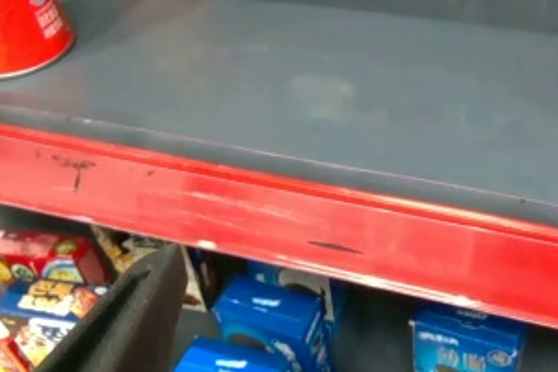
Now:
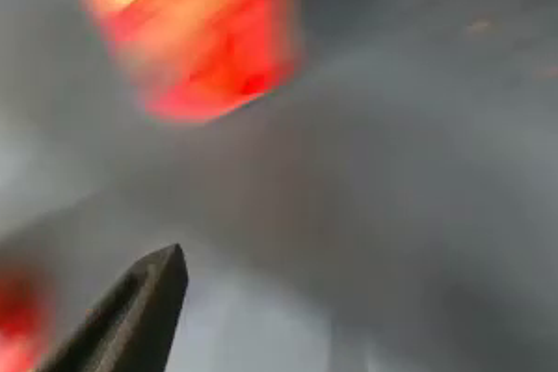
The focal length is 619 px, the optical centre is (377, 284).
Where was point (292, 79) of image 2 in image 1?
out of view
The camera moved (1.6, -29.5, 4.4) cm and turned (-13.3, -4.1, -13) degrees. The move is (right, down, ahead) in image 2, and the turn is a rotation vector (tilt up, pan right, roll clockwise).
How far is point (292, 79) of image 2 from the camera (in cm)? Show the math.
In image 1: out of view, so can't triangulate
Estimated depth ≈ 34.7 cm
